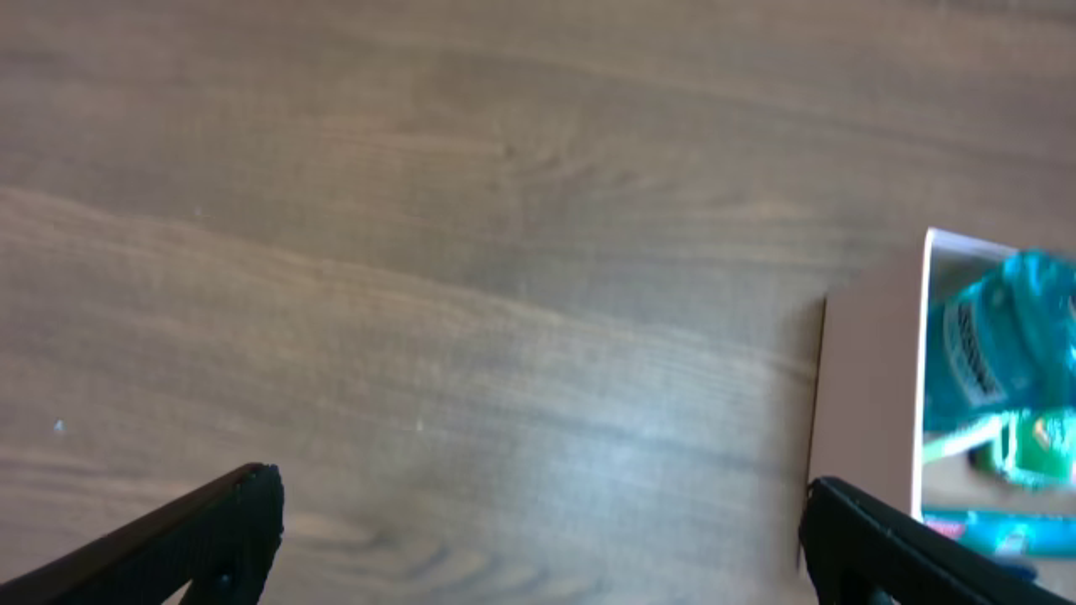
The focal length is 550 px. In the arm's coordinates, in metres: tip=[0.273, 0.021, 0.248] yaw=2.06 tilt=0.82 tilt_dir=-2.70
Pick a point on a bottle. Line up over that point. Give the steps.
Bottle: pixel (1002, 326)
Going straight down, the gripper lands at: (514, 507)
Gap right in the picture ≈ 0.232 m
Gap up in the picture ≈ 0.083 m
Picture right, in the arm's axes = (cos(yaw), sin(yaw)) = (cos(2.06), sin(2.06)) = (-0.470, 0.883)
Picture up, in the arm's axes = (-sin(yaw), cos(yaw)) = (-0.883, -0.470)
Move = gap right × picture right + gap up × picture up = 0.232 × (-0.470, 0.883) + 0.083 × (-0.883, -0.470) = (-0.182, 0.166) m
New position = tip + move = (0.273, 0.021) + (-0.182, 0.166) = (0.091, 0.187) m
Length of the move = √((-0.182)² + 0.166²) = 0.246 m
Lined up before the move (within 0.02 m)? 0.246 ≥ 0.02, so no
